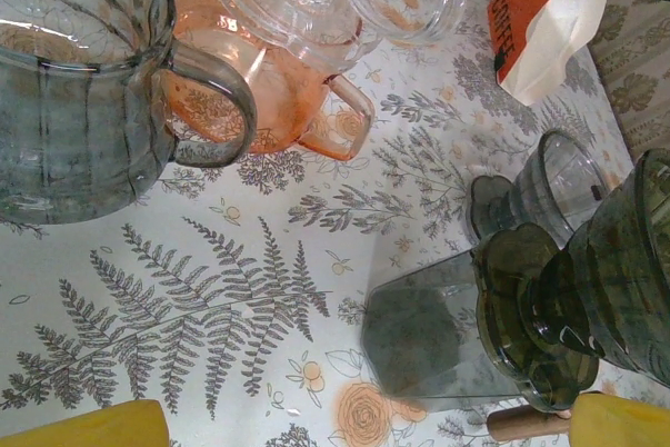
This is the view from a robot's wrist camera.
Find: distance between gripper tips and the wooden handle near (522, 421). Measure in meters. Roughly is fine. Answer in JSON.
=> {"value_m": 0.22}
